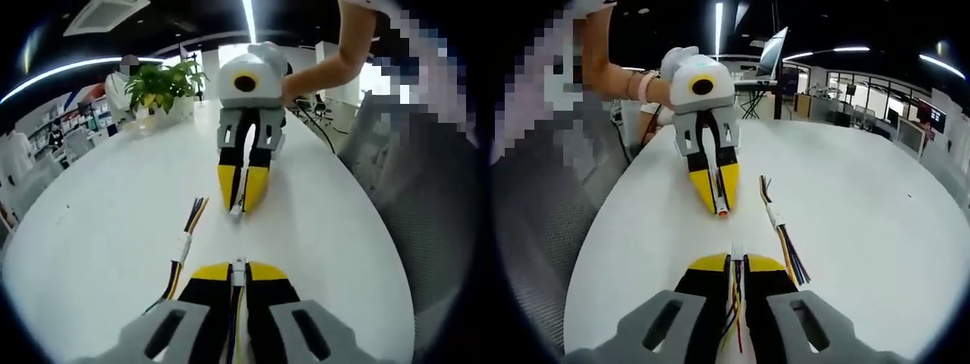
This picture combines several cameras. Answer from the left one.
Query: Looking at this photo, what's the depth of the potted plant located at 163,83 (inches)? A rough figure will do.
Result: About 19 inches.
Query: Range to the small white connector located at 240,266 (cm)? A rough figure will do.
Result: About 11 centimeters.
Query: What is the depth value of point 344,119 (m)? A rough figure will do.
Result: About 2.80 meters.
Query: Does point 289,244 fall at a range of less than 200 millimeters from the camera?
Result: Yes.
